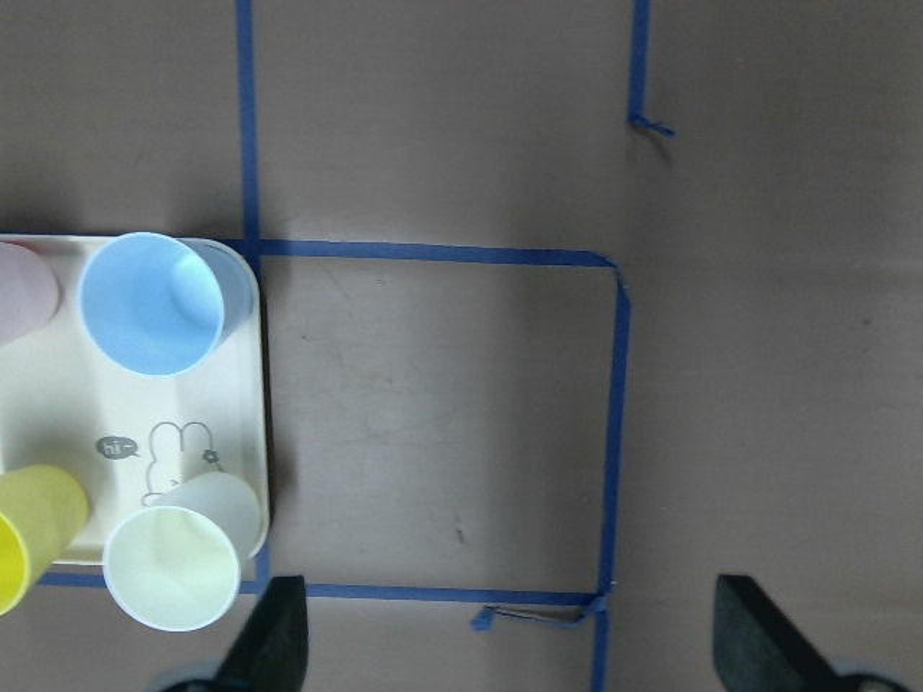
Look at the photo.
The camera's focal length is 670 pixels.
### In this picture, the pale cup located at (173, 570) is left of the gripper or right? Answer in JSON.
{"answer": "left"}

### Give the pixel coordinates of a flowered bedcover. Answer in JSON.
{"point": null}

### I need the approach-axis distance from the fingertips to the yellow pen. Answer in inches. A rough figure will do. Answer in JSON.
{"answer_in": null}

